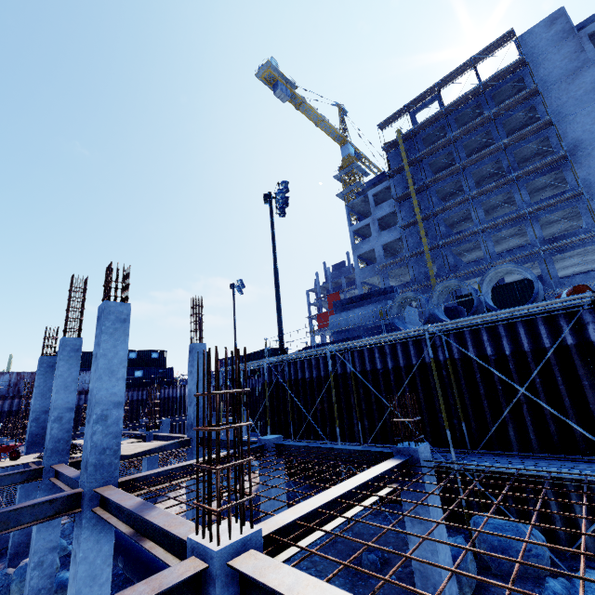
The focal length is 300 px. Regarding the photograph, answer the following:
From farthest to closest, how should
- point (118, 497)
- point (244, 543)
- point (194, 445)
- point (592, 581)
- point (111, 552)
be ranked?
point (194, 445)
point (111, 552)
point (118, 497)
point (244, 543)
point (592, 581)

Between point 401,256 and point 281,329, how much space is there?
25.8m

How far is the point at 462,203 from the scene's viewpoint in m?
33.2

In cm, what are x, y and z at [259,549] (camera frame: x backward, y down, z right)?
(-333, 283, -42)

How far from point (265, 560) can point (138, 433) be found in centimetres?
1811

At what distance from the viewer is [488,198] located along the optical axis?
3198cm

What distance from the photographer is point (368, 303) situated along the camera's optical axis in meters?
17.5

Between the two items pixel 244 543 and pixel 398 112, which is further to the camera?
pixel 398 112

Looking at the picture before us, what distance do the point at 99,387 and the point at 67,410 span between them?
5.03 m

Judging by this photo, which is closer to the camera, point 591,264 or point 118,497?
point 118,497

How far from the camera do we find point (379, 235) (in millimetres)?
40625

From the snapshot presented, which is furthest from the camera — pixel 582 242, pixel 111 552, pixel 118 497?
pixel 582 242

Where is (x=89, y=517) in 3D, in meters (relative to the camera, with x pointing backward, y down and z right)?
(-6.11, 4.52, -4.27)

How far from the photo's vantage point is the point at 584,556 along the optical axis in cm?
285

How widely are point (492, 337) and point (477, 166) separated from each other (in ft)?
96.6

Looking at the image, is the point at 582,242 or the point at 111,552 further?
the point at 582,242

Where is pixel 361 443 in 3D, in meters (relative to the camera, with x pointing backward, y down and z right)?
(-12.09, 5.95, 2.59)

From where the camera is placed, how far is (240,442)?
3.76 meters

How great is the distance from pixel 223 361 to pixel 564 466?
181 feet

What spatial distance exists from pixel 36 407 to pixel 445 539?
16350 mm

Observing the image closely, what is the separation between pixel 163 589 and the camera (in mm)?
2707

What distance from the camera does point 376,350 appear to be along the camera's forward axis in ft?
40.6

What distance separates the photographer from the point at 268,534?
141 inches
